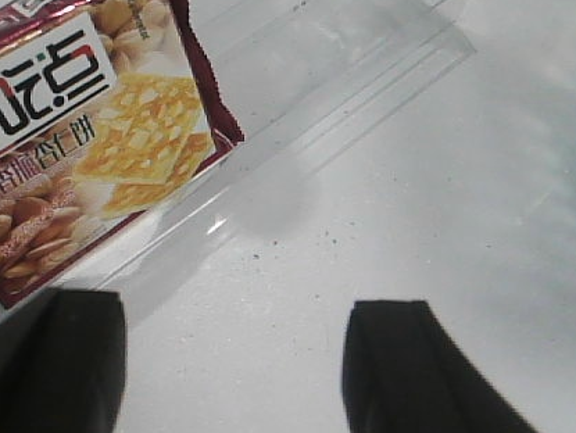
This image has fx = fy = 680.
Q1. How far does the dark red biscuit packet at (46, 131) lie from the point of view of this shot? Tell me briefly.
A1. Somewhere near 0.27 metres.

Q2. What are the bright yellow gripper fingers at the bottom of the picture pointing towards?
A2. The gripper fingers are not bright yellow but dark, and they point up towards the pale speckled surface.

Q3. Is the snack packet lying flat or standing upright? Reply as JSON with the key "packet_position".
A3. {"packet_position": "lying flat"}

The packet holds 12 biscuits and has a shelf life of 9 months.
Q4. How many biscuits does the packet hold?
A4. The packet holds 12 biscuits.

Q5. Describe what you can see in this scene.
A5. A snack packet with pictures of crackers and nuts lies at the upper left, partly out of view, with a clear plastic-looking sheet or strip beside it. The surface is pale and has small dark specks on it. Two dark gripper fingers show at the bottom of the view.

